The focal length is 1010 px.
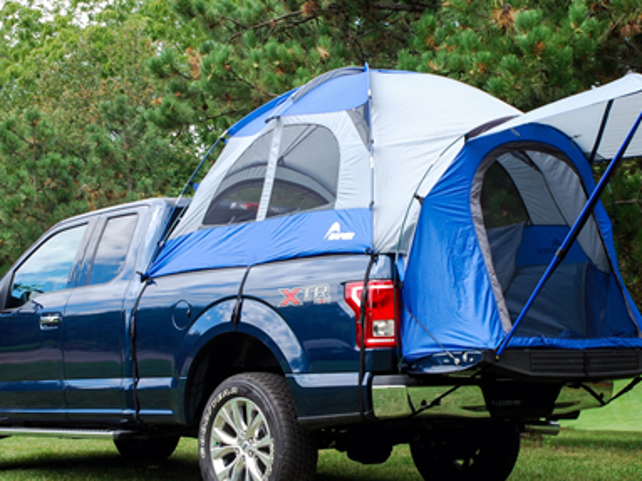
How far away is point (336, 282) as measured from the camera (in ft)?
18.2

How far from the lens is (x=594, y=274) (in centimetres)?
636

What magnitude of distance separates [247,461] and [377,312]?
128 cm

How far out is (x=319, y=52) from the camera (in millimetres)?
11182

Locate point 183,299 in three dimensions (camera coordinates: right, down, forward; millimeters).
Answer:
(-862, 370, 6402)

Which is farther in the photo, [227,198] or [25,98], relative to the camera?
[25,98]

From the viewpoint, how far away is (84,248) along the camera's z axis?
7.59 meters

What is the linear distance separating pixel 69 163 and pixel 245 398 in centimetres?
1103

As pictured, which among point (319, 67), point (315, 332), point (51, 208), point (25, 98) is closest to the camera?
point (315, 332)

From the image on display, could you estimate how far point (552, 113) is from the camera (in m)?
5.24

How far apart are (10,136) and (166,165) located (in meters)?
5.11

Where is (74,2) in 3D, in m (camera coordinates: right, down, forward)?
(-10.84, -10.50, 45.37)

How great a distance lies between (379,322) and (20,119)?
498 inches

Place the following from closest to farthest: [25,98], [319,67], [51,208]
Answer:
[319,67] → [51,208] → [25,98]

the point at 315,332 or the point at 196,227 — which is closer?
the point at 315,332

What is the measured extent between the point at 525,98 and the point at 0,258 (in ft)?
33.1

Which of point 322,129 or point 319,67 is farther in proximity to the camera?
point 319,67

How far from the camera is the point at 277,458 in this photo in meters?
5.64

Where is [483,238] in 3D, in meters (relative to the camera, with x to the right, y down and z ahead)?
(0.92, -0.01, 5.67)

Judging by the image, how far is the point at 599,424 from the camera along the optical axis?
1154 inches

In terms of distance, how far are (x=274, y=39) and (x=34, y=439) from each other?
17.5 ft

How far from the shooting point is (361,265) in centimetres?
549

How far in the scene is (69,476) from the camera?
7967 millimetres
